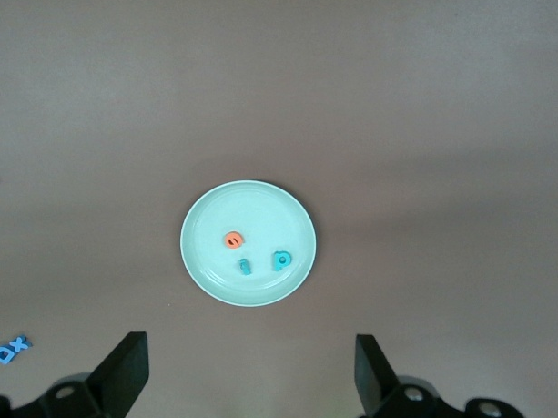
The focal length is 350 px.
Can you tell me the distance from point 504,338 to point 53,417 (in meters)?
0.69

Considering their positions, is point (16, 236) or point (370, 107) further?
point (16, 236)

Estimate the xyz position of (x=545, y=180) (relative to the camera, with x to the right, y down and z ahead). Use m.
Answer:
(0.392, -0.042, 0.515)

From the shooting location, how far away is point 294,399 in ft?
2.05

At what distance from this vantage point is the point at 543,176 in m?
0.51

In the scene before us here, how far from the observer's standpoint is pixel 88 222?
1.738 ft

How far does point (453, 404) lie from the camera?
62.9cm

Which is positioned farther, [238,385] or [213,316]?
[238,385]

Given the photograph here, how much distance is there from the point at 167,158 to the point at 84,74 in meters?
0.15

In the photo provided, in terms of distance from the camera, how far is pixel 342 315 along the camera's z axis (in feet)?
1.89

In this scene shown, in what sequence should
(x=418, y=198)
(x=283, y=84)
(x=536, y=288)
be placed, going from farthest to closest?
(x=536, y=288), (x=418, y=198), (x=283, y=84)

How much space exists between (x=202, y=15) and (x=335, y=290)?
0.44 m

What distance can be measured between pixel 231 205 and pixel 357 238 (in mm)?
197

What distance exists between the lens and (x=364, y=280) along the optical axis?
0.56m

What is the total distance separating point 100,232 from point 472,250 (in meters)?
0.57

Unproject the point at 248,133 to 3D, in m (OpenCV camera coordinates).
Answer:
(-0.042, -0.106, 0.495)

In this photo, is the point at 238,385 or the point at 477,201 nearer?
the point at 477,201

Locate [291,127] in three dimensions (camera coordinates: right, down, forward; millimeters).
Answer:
(18, -114, 493)

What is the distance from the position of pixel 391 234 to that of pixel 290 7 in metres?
0.35

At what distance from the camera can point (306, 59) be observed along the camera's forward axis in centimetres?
46.9

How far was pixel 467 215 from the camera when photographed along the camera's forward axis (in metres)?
0.53

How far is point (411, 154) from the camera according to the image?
0.50 m

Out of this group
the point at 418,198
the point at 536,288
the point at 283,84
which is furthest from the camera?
the point at 536,288
